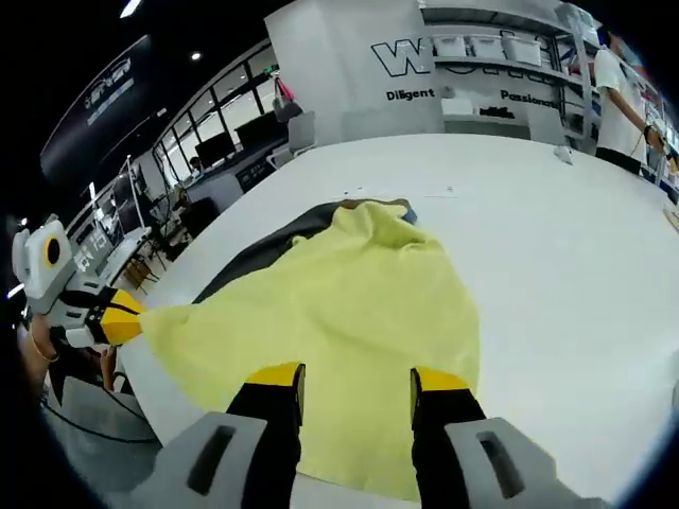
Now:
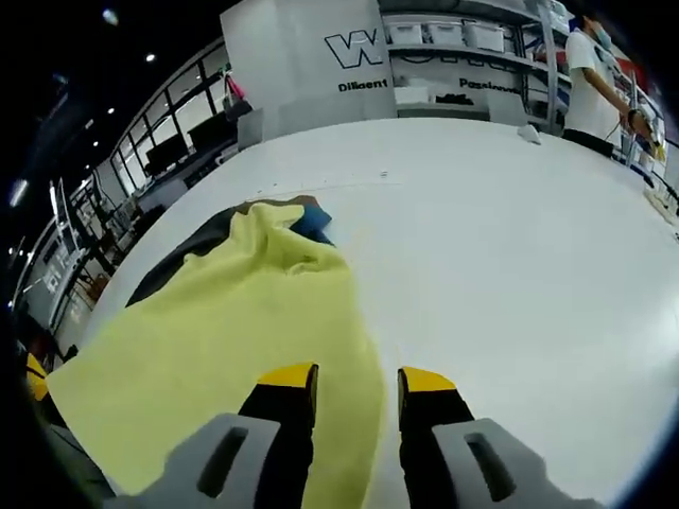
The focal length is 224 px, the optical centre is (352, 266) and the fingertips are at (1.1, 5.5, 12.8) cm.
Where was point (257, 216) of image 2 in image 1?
[371, 211]
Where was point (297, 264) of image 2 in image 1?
[408, 244]
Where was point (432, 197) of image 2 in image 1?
[487, 209]
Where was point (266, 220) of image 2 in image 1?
[383, 213]
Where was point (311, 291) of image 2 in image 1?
[422, 264]
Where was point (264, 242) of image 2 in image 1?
[377, 230]
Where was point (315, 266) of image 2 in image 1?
[423, 246]
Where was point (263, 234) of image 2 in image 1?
[376, 224]
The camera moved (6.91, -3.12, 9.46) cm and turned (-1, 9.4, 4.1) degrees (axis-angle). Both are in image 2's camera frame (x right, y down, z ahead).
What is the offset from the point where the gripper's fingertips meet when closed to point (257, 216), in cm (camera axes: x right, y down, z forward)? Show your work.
Same point in image 1: (371, 211)
Lens distortion: too large to triangulate
Depth by eye ≈ 22.5 cm
Right of the camera ≈ -10.4 cm
Down from the camera ≈ -5.4 cm
Offset = (right, down, depth) - fingertips = (-10.4, -5.4, 22.5) - (1.1, 5.5, 12.8) = (-11.5, -10.9, 9.7) cm
Would closing now pinch that exact spot? no
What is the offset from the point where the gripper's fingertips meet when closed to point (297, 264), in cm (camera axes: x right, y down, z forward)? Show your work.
Same point in image 1: (408, 244)
Lens distortion: small
Corrected for the turn = (408, 244) rotated by (1, -9.4, -4.1) degrees = (368, 238)
Shift in x = 368 - 297 = 71 px
Pixels from centre = 368 - 352 = 16 px
Depth = (focal length * move right - pixels from centre * move ahead) / shift = (224 * 6.91 - 16 * 9.46) / 71 = (1547.84 - 151.36) / 71 = 1396.48 / 71 = 19.7 cm
Right of the camera ≈ -5.0 cm
Down from the camera ≈ -0.2 cm
Offset = (right, down, depth) - fingertips = (-5.0, -0.2, 19.7) - (1.1, 5.5, 12.8) = (-6.1, -5.7, 6.9) cm
Would closing now pinch that exact spot? no
